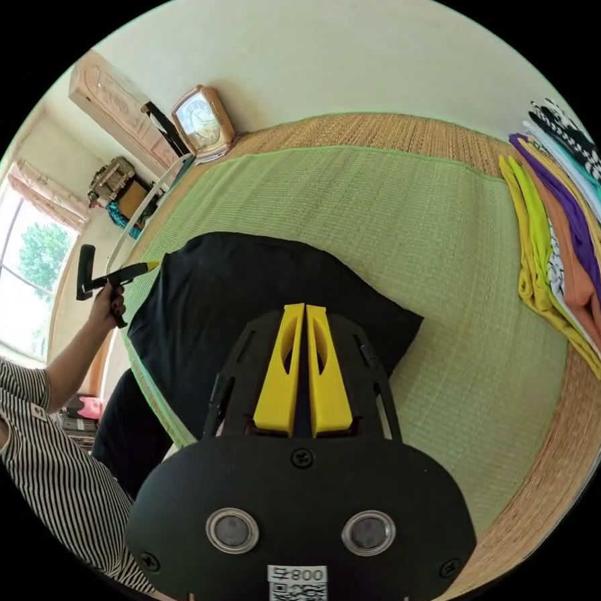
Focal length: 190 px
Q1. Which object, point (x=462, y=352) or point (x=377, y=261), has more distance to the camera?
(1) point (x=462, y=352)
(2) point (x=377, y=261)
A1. (2)

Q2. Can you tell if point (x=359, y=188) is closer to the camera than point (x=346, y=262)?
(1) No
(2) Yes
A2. (1)

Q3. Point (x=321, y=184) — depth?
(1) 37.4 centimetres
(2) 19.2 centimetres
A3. (1)

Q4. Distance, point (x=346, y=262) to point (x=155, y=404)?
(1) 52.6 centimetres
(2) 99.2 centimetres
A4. (1)

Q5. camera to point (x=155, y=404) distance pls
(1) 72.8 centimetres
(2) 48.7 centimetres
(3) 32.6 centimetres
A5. (3)

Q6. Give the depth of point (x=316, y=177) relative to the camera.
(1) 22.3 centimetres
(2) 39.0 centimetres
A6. (2)

